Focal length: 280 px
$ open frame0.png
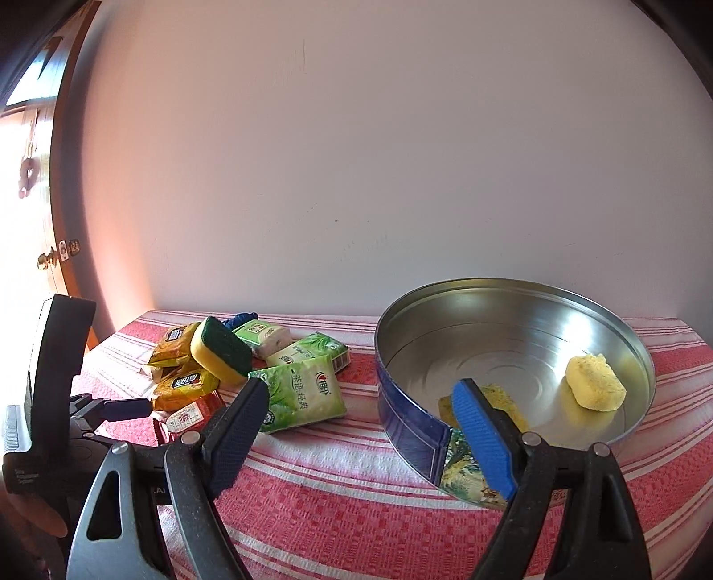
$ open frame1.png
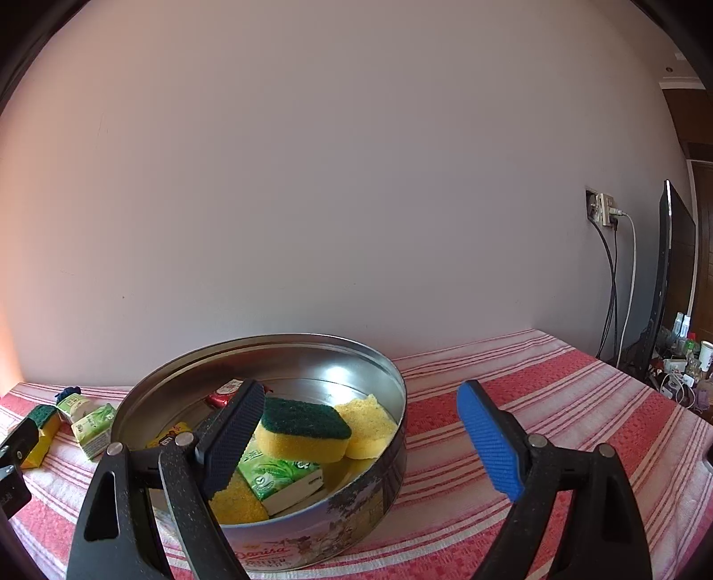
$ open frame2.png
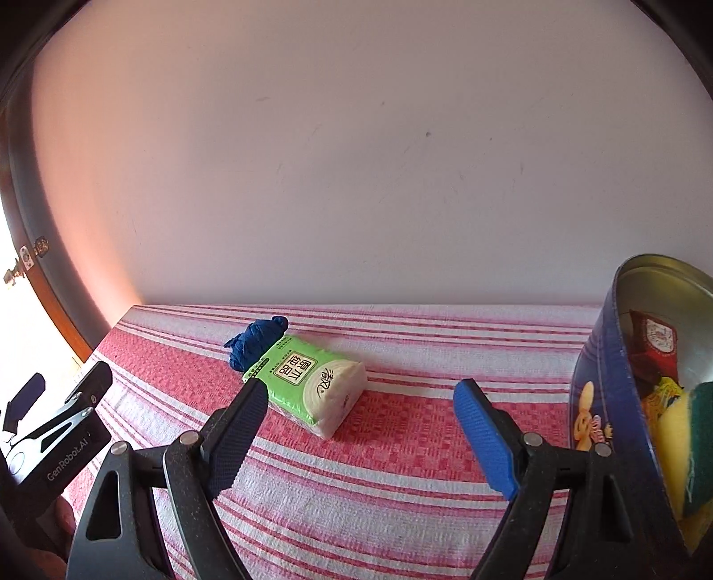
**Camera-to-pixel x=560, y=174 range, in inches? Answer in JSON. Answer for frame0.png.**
{"value_in": 10.1}

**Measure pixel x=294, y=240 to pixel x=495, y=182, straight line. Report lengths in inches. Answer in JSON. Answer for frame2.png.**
{"value_in": 7.3}

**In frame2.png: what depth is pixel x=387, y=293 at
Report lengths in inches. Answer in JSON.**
{"value_in": 10.6}

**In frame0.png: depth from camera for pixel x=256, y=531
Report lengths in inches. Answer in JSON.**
{"value_in": 4.9}

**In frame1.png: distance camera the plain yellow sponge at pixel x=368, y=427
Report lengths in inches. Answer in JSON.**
{"value_in": 9.0}

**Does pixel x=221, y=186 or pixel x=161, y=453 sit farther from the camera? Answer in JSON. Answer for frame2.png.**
{"value": "pixel x=221, y=186"}

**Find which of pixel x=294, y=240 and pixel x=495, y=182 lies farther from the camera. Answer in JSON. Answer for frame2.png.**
{"value": "pixel x=294, y=240"}

